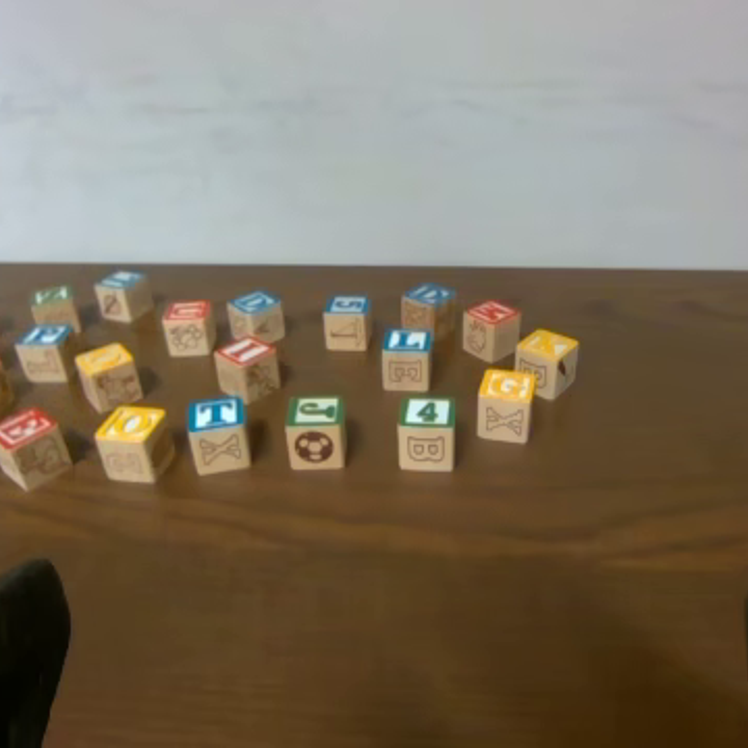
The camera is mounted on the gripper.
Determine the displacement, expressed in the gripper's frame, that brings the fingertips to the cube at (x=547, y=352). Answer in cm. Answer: Right 9.4 centimetres, down 9.3 centimetres, forward 31.8 centimetres
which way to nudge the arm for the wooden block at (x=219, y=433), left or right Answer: Left
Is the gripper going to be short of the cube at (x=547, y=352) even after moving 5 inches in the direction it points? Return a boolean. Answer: True
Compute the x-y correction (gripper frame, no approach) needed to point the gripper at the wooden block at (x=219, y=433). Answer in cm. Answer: Left 9.6 centimetres, down 11.1 centimetres
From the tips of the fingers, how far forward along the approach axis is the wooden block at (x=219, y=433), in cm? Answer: 24.6 centimetres
